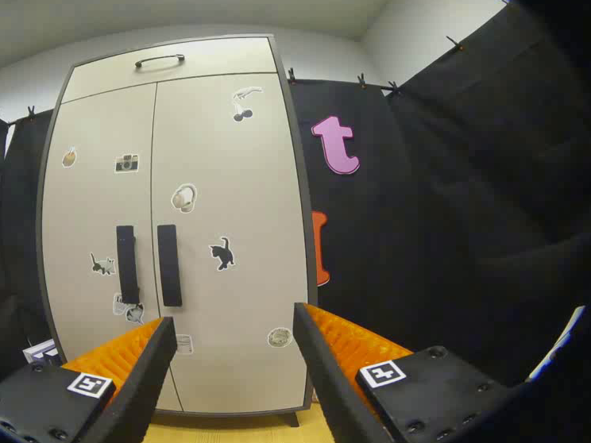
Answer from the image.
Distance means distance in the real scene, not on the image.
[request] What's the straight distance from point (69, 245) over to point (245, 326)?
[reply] Around 0.360 metres
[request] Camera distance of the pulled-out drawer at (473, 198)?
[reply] I'd need a view that shows the pulled-out drawer, and this one doesn't.
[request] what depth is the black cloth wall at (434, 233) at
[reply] Around 0.667 metres
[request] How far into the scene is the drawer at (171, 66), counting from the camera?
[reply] Around 0.395 metres
